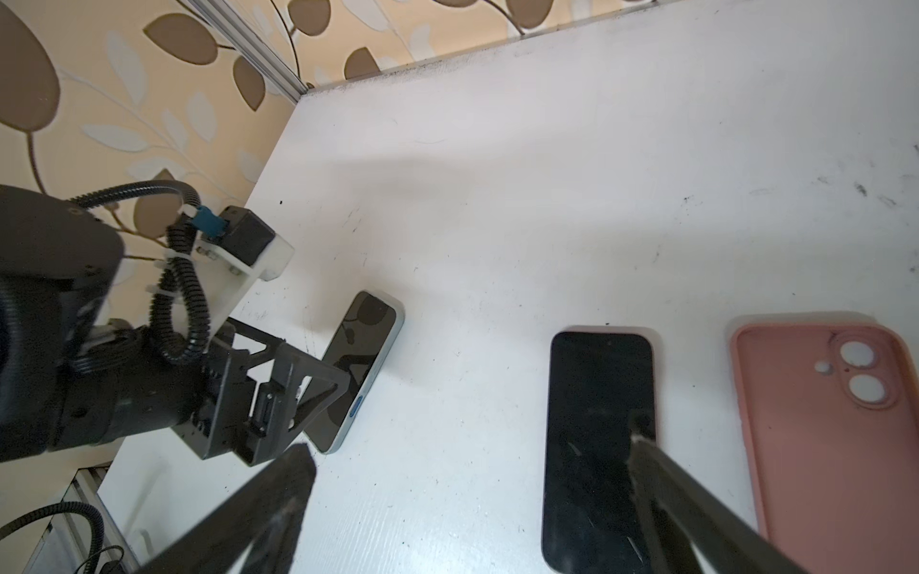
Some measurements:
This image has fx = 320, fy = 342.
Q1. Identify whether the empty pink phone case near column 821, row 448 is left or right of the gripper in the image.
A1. right

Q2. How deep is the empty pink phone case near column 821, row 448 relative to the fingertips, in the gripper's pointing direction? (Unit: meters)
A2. 0.06 meters

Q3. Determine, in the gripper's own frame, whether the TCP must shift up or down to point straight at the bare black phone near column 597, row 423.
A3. down

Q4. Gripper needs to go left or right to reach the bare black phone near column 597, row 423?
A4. right

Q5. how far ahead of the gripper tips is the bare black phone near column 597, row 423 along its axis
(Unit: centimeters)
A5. 10 centimeters

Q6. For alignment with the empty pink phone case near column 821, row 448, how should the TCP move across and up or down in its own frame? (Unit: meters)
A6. right by 0.19 meters; down by 0.07 meters

